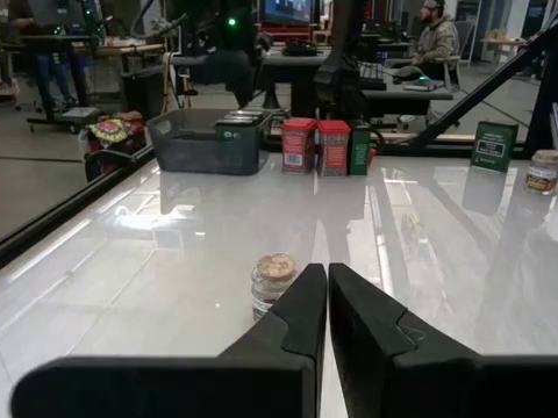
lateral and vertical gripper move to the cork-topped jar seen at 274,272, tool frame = left 0.024 meters, down 0.083 meters
